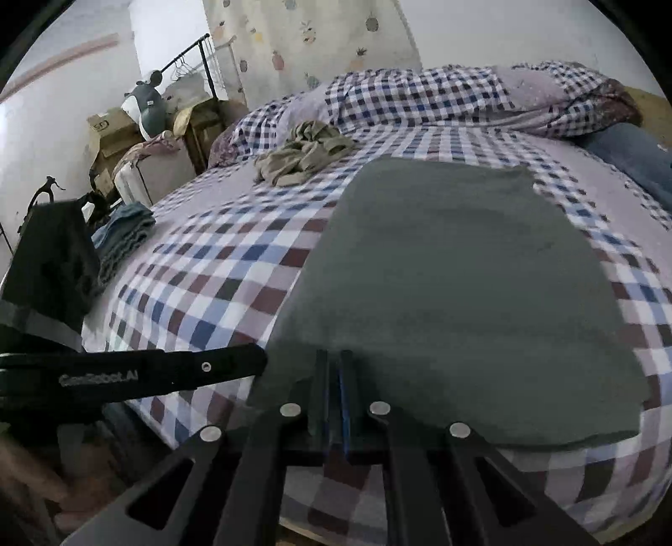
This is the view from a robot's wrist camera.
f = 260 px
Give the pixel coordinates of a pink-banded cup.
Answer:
not found
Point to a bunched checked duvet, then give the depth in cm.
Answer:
(420, 97), 64 cm
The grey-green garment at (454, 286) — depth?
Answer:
14 cm
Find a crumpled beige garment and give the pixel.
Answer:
(303, 153)
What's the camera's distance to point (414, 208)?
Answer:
20 cm
